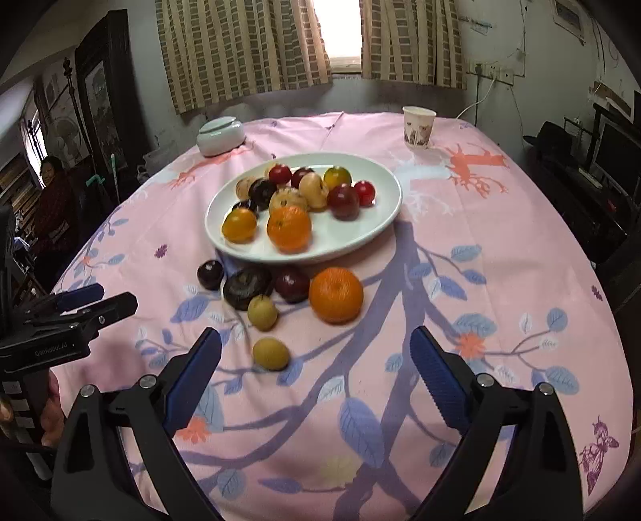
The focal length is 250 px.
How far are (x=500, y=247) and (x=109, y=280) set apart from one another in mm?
537

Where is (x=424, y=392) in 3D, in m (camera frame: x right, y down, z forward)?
(0.079, 0.096, 0.150)

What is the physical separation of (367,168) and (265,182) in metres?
0.150

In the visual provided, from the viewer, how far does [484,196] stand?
29.6 cm

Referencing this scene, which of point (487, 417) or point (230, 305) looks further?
point (230, 305)

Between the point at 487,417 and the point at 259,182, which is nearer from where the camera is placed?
the point at 487,417

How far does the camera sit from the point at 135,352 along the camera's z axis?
19.4 centimetres

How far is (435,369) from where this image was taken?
83 mm

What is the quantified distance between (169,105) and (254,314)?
1664 mm

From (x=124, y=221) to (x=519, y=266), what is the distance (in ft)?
2.155

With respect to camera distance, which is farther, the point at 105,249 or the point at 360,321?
the point at 105,249

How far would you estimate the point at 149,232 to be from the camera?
35.1 centimetres

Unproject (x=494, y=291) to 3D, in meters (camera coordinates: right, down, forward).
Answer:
(0.174, 0.028, 0.195)

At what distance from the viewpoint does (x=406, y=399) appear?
0.491ft

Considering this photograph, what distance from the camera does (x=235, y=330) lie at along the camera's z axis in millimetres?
202

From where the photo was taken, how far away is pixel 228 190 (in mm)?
348

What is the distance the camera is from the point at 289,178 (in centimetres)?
33.1

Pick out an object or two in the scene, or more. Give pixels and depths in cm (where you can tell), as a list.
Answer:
- small yellow fruit (271,354): 17.0 cm
- seated person (52,192)
- white oval plate (361,233)
- dark wrinkled fruit (245,287): 21.8 cm
